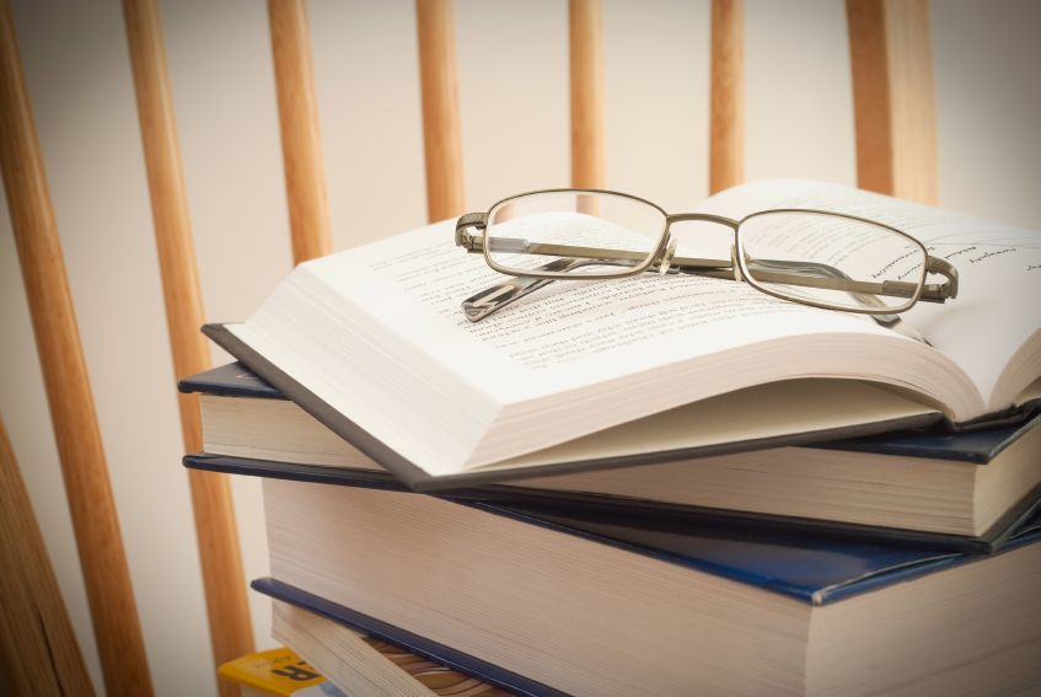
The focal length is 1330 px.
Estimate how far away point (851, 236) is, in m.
0.374
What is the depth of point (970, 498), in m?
0.289
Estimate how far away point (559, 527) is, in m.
0.305
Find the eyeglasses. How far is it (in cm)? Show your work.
Pixel: (688, 248)
Opposite edges: (456, 234), (954, 271)
Size in pixels = sqrt((954 - 456)^2 + (271 - 234)^2) = 499 px
True size: about 13.6 cm
Depth = focal length * true size / size in pixels = 1330 * 13.6 / 499 = 36.2 cm
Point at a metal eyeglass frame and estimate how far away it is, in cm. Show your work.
Pixel: (691, 266)
Opposite edges: (459, 244), (956, 277)
Size in pixels = sqrt((956 - 459)^2 + (277 - 244)^2) = 498 px
True size: about 12.9 cm
Depth = focal length * true size / size in pixels = 1330 * 12.9 / 498 = 34.5 cm
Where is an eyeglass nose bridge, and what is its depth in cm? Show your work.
Pixel: (696, 218)
Opposite edges: (663, 240), (736, 239)
Size in pixels = sqrt((736 - 663)^2 + (240 - 239)^2) = 73 px
True size: about 1.9 cm
Depth = focal length * true size / size in pixels = 1330 * 1.9 / 73 = 34.6 cm
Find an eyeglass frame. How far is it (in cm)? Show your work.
Pixel: (717, 269)
Opposite edges: (455, 240), (956, 273)
Size in pixels = sqrt((956 - 455)^2 + (273 - 240)^2) = 502 px
True size: about 13.1 cm
Depth = focal length * true size / size in pixels = 1330 * 13.1 / 502 = 34.7 cm
